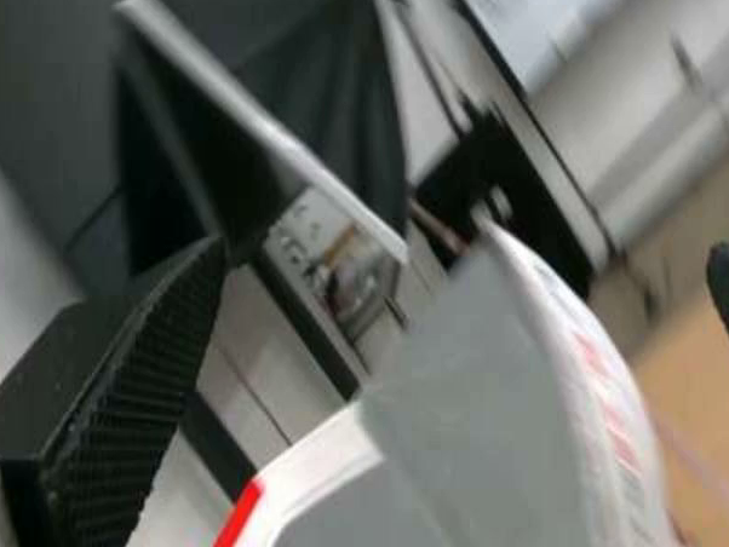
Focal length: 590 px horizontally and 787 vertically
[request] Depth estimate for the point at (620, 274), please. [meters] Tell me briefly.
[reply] Its depth is about 2.52m.
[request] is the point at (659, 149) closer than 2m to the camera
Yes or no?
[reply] No
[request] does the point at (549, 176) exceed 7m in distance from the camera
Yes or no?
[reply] No
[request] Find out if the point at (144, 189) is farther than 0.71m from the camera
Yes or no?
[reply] Yes
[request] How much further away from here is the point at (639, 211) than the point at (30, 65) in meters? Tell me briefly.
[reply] About 1.78m further away.
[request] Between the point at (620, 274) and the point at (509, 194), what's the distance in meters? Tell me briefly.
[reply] roughly 0.56m
